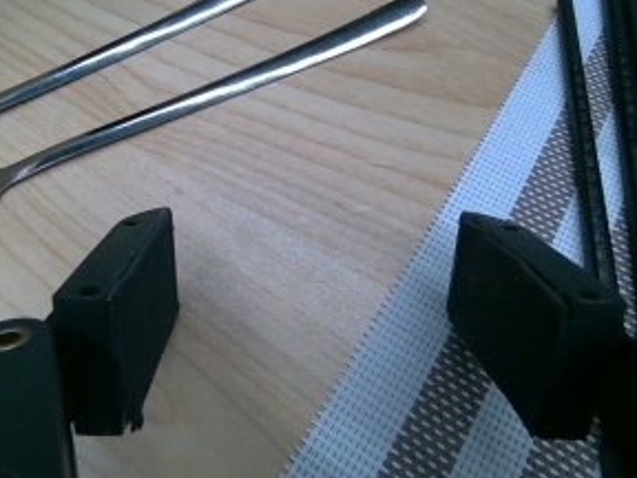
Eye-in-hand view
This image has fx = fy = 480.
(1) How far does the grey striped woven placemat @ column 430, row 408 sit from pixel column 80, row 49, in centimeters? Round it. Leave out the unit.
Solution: 14
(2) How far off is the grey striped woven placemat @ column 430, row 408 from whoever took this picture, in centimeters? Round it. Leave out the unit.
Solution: 10
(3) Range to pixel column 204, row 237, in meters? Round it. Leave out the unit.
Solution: 0.11
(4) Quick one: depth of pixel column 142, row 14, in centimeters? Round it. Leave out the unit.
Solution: 15
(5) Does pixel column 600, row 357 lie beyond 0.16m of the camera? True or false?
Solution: false
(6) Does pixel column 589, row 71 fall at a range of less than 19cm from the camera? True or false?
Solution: true
